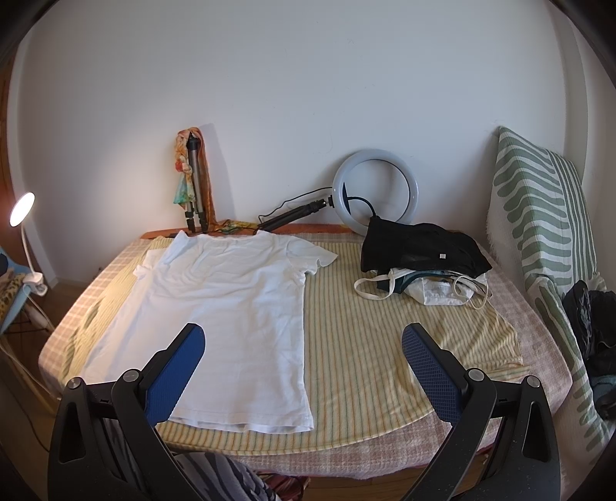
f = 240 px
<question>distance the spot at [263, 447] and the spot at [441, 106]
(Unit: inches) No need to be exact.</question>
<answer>~34 inches.</answer>
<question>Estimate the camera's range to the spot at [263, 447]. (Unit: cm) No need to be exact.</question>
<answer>~23 centimeters.</answer>
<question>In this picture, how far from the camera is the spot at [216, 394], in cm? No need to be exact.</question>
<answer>~29 centimeters.</answer>
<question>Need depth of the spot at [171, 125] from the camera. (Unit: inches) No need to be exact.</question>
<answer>~22 inches.</answer>
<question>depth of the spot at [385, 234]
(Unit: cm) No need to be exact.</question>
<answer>~50 centimeters.</answer>
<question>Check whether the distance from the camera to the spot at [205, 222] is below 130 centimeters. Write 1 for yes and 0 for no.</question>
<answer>1</answer>
